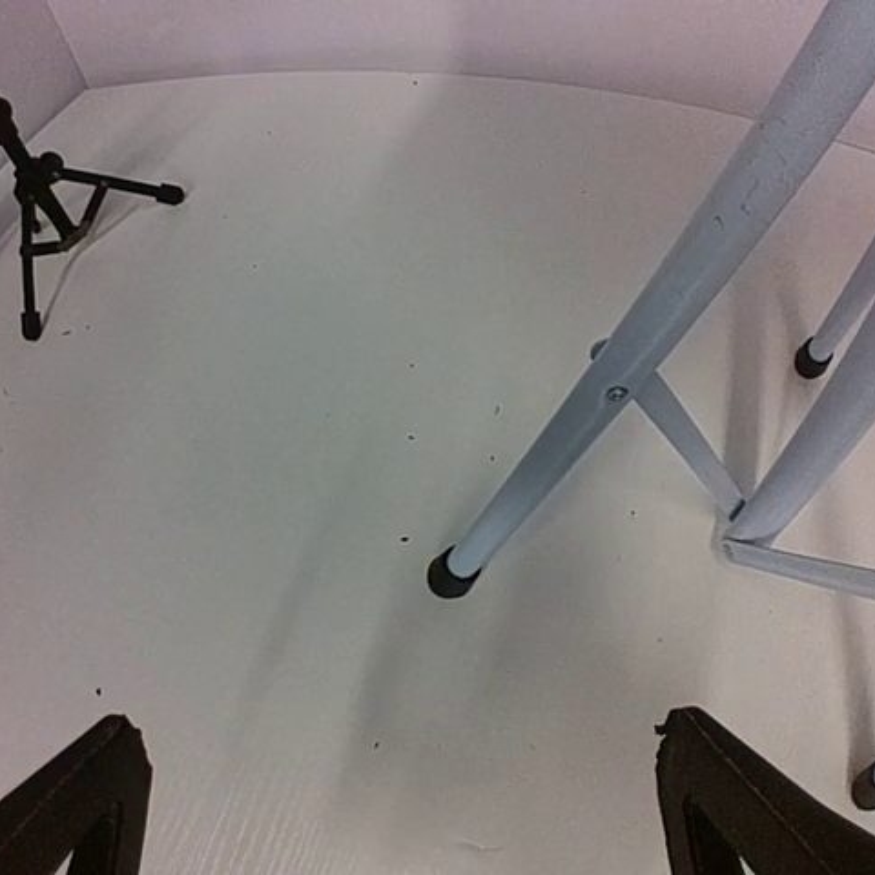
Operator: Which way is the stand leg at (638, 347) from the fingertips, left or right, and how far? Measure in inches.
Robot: right 2.1
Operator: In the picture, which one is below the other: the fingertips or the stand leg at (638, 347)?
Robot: the fingertips
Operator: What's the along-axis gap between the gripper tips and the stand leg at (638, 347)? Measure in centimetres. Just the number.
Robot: 6.7
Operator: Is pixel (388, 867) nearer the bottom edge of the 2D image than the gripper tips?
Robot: yes
